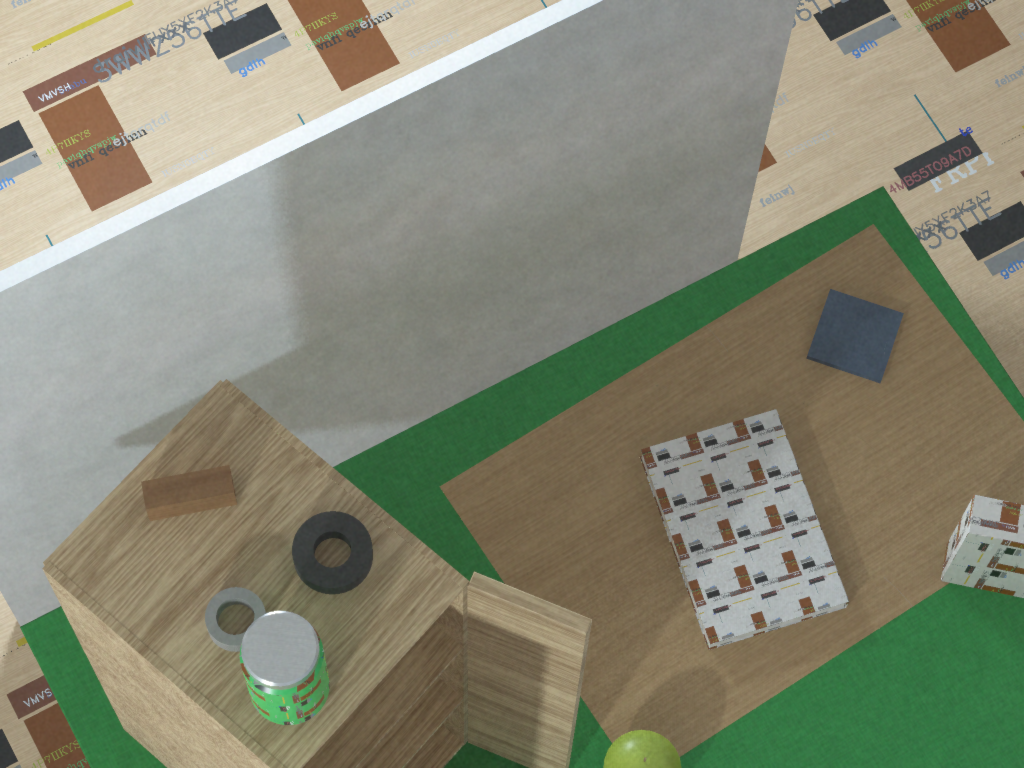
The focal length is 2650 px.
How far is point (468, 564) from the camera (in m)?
2.846
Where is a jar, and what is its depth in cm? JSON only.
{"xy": [284, 668], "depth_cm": 208.6}
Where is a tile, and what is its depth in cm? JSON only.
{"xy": [855, 336], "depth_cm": 293.9}
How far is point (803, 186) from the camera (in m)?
3.775
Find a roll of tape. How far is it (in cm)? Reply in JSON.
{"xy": [222, 604], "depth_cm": 221.7}
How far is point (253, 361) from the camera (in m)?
3.117
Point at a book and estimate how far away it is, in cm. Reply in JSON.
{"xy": [743, 529], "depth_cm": 284.0}
